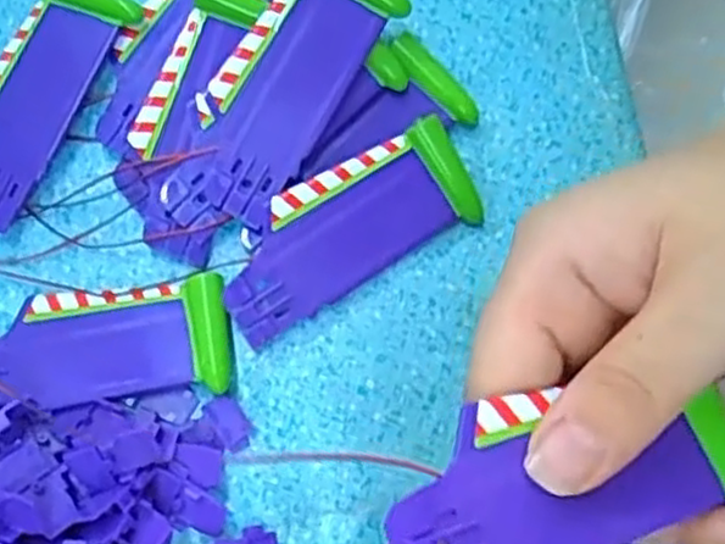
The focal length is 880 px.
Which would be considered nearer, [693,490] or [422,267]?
[693,490]

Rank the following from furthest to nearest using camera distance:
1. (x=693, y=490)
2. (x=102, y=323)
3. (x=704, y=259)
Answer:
(x=102, y=323)
(x=693, y=490)
(x=704, y=259)

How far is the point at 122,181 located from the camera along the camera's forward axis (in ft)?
0.940

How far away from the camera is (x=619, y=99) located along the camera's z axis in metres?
0.307

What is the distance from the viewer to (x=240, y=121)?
0.280 meters

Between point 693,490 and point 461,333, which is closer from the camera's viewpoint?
point 693,490

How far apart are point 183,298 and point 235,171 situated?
4.4 centimetres

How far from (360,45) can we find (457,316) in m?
0.093

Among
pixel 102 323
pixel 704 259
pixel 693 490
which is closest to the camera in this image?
pixel 704 259

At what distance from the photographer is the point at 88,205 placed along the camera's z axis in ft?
0.945

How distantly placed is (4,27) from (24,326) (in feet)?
0.350

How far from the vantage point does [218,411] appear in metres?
0.272

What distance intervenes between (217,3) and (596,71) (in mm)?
131

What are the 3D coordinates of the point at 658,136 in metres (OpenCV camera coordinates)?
(0.249, -0.114, 0.759)

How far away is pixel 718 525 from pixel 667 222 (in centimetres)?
7.0

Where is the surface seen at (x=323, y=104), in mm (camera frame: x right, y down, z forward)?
(-13, -54, 287)

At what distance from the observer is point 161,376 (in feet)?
0.880

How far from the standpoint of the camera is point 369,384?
0.284 metres

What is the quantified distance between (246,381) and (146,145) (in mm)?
83

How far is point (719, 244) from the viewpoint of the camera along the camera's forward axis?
0.593 ft

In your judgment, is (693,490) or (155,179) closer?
(693,490)

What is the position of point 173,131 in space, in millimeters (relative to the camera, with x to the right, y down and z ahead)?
(-61, -46, 282)

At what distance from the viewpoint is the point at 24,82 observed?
0.954 ft
